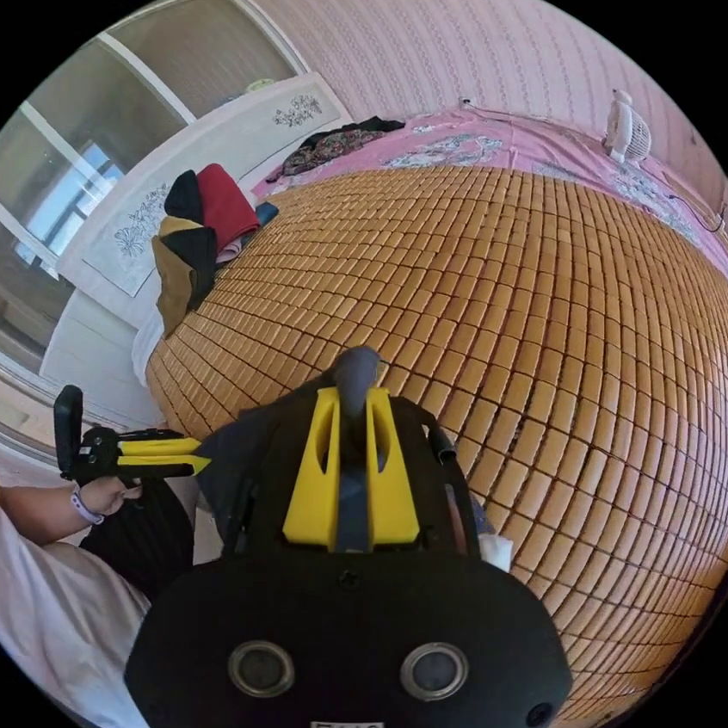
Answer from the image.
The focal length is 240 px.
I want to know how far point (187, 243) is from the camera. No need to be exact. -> 18 in
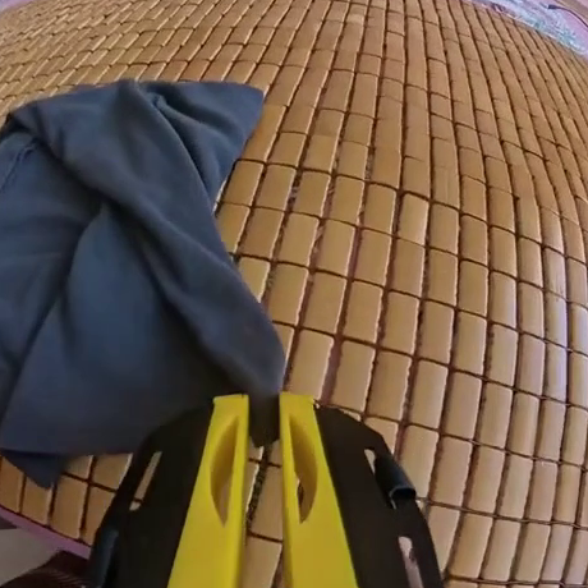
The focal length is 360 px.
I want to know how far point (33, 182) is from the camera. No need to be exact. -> 9 in
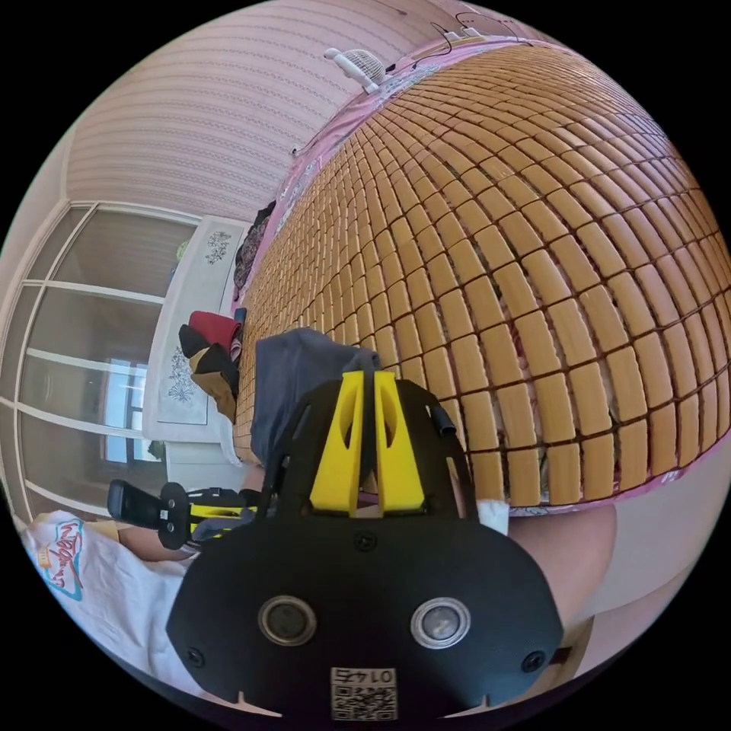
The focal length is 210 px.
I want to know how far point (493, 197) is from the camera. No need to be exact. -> 5 in
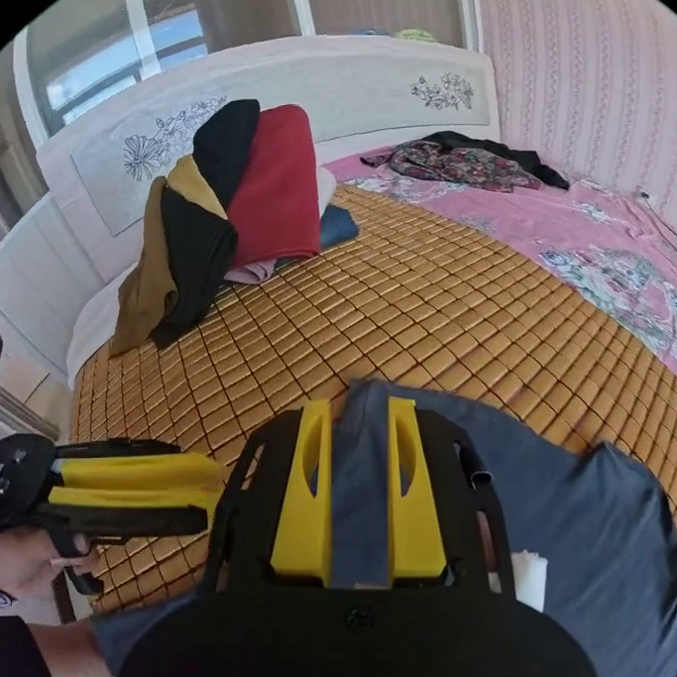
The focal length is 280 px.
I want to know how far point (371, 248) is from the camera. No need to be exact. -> 18 in
